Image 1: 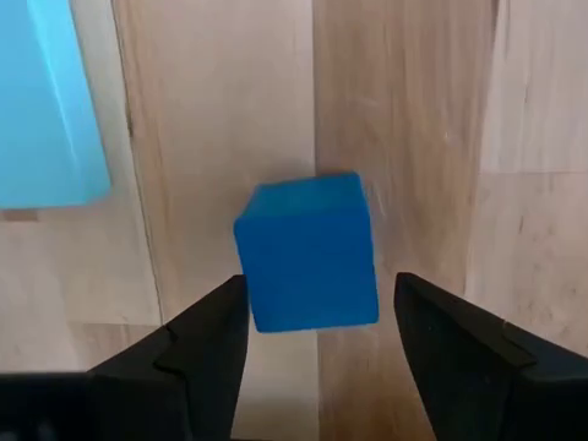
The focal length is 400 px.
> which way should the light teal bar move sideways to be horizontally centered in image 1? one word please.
Right.
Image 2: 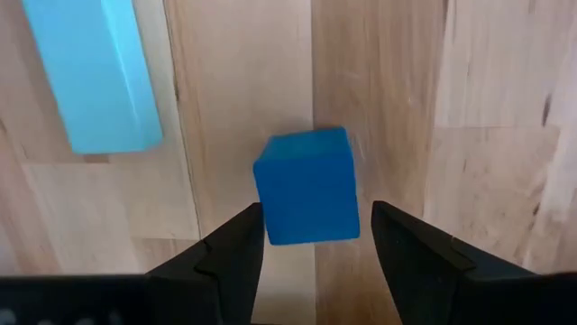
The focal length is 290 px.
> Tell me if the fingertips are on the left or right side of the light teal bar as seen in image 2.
Right.
